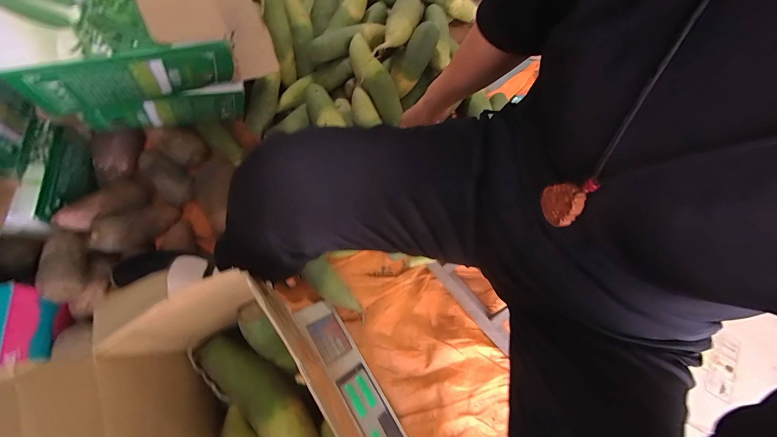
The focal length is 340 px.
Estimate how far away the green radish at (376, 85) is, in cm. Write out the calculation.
Edge pixels: (351, 40), (400, 120)
Real size ≈ 19.9 cm
Size in pixels = √((400 − 351)² + (120 − 40)²) = 94 px
Depth = focal length × real size / size in pixels = 340 × 19.9 / 94 = 72.0 cm
